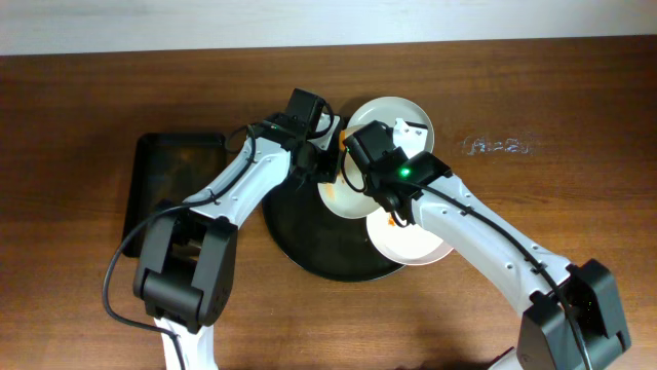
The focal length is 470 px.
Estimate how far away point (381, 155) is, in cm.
62.9
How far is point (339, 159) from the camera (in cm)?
82.0
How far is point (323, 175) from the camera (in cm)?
82.5
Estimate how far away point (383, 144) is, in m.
0.631
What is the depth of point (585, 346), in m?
0.453
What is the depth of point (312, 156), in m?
0.778
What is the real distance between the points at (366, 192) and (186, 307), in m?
0.357
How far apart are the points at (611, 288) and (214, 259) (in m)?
0.386
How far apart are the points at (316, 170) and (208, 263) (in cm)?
35.4
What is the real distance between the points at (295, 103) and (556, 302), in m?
0.451
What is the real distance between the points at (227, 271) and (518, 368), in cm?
36.7
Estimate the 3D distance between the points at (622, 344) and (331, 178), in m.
0.487
